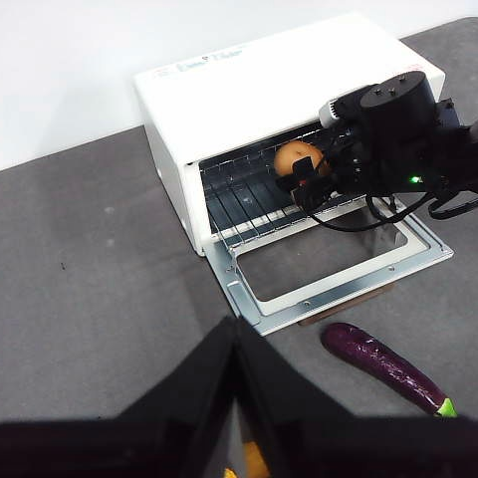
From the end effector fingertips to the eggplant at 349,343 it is 43.5 cm.
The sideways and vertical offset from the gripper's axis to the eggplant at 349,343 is 13.3 cm right and 22.6 cm down.
